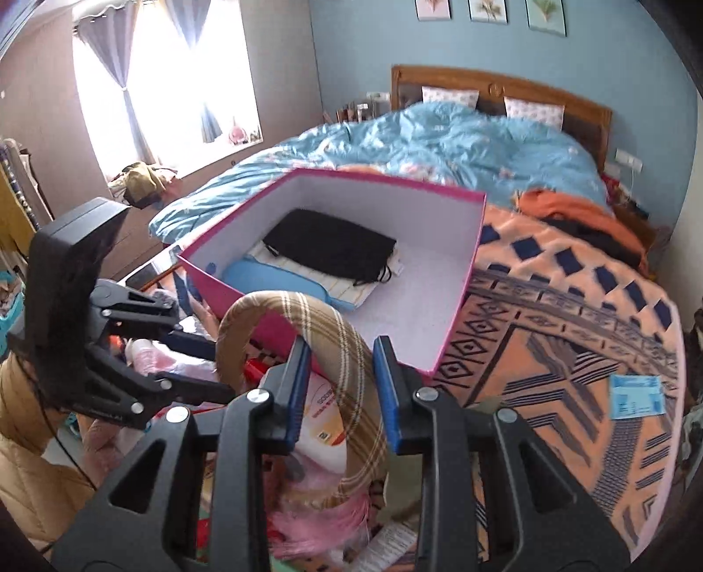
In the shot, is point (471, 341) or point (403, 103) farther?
point (403, 103)

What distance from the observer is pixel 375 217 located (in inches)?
15.38

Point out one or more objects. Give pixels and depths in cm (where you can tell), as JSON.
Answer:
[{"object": "headband", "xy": [352, 352], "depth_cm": 11.3}, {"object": "blue card", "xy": [635, 394]}, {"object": "box", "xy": [457, 308]}]

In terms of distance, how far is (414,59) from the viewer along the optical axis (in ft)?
5.406

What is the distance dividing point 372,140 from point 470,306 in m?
1.192

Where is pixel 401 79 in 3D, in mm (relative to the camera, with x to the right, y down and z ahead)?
(505, -1626, 1774)

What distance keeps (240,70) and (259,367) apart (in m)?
2.620

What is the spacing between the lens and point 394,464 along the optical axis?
0.150 m

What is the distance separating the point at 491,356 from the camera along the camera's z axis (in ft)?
0.809

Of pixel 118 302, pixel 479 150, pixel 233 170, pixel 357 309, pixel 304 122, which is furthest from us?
pixel 304 122

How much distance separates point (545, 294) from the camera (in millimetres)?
286

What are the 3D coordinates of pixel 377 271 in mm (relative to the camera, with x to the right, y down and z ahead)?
(43, -5, 321)

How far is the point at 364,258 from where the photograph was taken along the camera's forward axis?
1.097 feet

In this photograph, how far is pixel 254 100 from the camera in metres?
1.979

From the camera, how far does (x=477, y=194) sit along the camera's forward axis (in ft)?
0.917

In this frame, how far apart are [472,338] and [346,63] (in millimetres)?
2793

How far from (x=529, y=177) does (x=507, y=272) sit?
789 millimetres

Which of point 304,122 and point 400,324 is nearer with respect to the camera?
point 400,324
